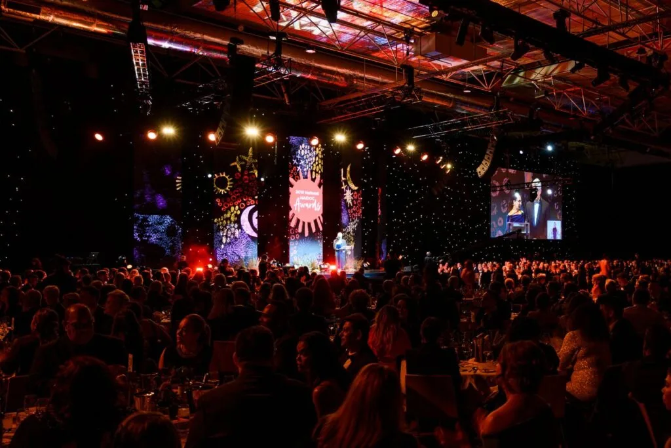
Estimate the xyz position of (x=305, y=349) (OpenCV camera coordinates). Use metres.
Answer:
(-0.16, 0.66, 3.30)

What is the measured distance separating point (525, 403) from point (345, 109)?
41.3ft

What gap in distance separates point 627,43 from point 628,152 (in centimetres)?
1677

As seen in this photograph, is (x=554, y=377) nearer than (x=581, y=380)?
Yes

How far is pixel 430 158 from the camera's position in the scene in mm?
20703

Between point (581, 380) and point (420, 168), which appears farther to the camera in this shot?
point (420, 168)

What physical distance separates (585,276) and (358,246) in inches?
322

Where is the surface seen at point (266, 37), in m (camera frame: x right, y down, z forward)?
(-1.24, -3.35, 11.16)

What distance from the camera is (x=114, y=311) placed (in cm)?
553

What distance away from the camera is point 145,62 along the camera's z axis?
918 centimetres

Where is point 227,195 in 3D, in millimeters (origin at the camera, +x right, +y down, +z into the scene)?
(-2817, -749, 16172)

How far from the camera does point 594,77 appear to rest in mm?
14477

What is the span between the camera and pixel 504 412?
102 inches

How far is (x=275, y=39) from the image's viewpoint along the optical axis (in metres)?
10.5

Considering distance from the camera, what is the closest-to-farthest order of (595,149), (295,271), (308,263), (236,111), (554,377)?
(554,377)
(236,111)
(295,271)
(308,263)
(595,149)

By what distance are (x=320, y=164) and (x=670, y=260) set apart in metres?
12.4

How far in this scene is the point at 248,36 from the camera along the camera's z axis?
10.4 metres

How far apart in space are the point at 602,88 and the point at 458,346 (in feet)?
40.2

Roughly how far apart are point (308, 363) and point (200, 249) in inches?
497

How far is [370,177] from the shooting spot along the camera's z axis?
62.8 ft

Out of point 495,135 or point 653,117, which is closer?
point 495,135

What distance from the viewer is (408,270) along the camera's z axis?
19172 millimetres

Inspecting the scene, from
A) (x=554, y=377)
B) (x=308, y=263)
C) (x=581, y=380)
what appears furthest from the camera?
(x=308, y=263)
